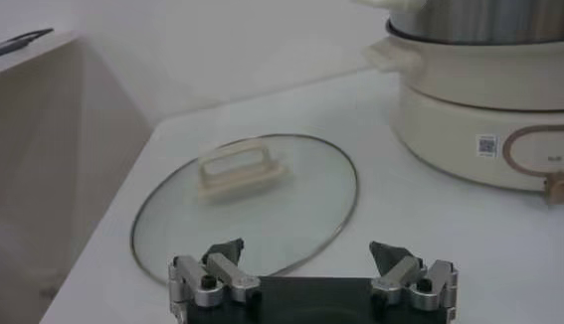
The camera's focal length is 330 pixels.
the cover at (246, 195)-the spot at pixel (490, 211) closer to camera = The spot at pixel (490, 211)
depth of the spot at pixel (194, 88) = 0.680 m
